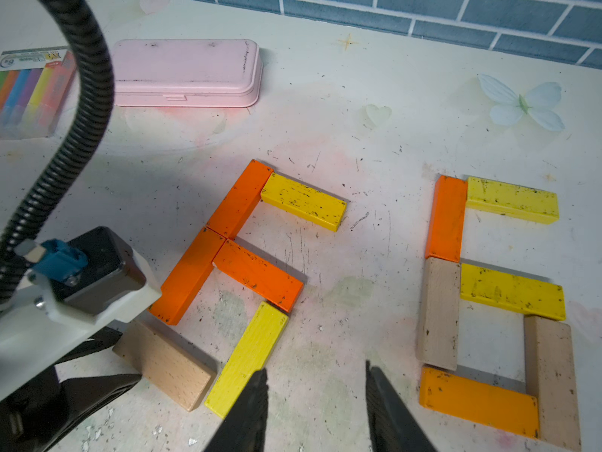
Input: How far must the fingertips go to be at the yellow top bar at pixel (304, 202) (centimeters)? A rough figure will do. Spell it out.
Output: Twenty centimetres
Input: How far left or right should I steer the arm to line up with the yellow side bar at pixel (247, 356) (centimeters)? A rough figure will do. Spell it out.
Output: Left by six centimetres
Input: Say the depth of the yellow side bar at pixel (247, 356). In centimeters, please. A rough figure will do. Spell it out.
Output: Twenty-two centimetres
